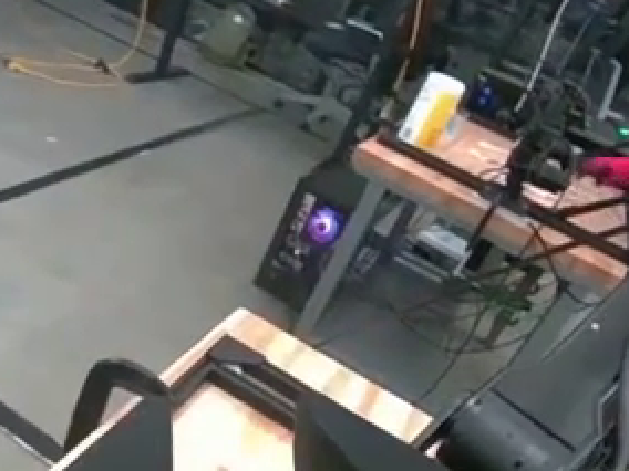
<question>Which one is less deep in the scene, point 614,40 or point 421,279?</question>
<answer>point 421,279</answer>
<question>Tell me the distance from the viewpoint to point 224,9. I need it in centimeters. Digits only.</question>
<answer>515</answer>
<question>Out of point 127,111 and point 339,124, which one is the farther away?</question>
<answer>point 339,124</answer>
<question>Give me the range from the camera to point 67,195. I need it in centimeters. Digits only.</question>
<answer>294</answer>
